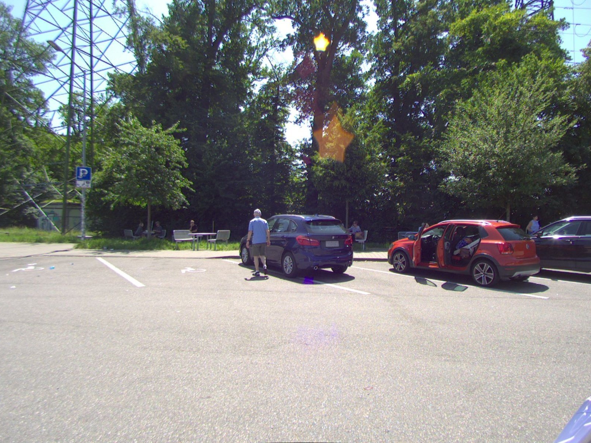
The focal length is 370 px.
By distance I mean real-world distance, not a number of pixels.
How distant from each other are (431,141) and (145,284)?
23261mm

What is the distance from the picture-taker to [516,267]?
25.5ft

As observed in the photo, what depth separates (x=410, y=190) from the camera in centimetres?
2458

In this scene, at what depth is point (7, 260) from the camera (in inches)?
495

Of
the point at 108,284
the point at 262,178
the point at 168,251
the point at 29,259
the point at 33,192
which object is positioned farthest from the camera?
the point at 33,192

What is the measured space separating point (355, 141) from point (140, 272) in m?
11.8

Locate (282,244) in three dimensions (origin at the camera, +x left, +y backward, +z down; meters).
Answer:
(0.34, -9.61, 0.57)

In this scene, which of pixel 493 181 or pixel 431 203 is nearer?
pixel 493 181

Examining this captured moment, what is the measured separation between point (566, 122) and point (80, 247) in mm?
25678

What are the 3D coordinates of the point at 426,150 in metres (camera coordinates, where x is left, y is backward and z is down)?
(-9.11, -25.10, -4.76)

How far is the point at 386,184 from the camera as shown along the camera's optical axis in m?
24.6

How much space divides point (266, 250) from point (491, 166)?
45.9 ft

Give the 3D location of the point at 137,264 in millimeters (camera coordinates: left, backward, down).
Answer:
(4931, -11638, 1290)

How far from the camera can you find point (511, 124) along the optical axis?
16692 millimetres

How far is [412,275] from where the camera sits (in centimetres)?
963

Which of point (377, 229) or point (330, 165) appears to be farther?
point (377, 229)

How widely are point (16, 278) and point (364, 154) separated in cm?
1399

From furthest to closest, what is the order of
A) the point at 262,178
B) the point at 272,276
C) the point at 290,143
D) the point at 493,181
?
the point at 262,178 → the point at 290,143 → the point at 493,181 → the point at 272,276

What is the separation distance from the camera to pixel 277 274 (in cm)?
959

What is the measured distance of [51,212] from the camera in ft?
126

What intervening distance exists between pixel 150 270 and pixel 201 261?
232 centimetres

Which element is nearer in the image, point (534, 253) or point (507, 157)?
point (534, 253)

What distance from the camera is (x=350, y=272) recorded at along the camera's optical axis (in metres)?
9.99
